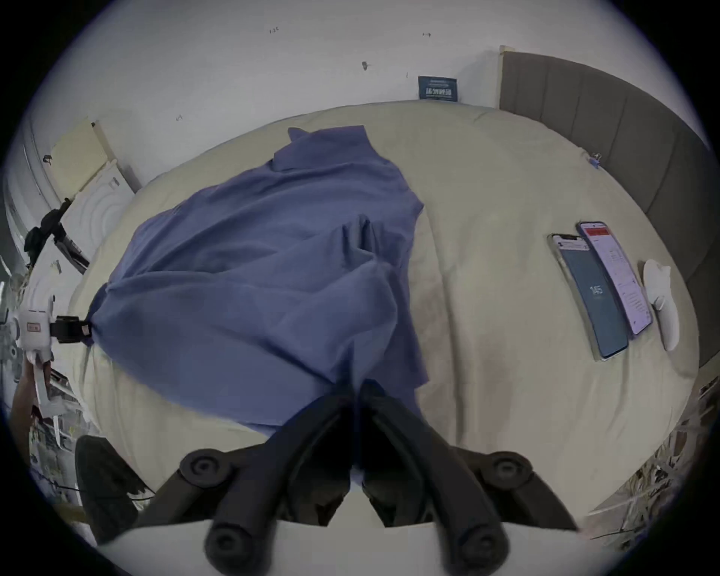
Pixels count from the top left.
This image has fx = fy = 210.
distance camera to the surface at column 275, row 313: 6.6in
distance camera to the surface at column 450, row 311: 5.8in
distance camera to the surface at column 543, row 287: 5.7in
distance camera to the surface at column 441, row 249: 7.0in
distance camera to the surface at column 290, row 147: 9.8in
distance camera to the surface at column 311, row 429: 2.5in
